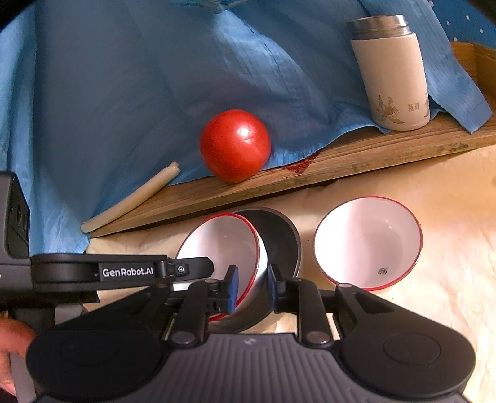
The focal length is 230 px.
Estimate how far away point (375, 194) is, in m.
0.21
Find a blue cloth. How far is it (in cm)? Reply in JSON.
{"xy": [124, 93], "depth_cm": 23.7}
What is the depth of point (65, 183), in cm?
30.4
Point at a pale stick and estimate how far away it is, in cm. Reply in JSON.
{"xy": [133, 198], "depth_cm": 31.4}
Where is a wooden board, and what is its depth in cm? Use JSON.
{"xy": [341, 164], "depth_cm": 18.5}
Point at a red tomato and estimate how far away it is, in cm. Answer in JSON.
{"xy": [236, 146], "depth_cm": 20.4}
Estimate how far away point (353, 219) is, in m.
0.19
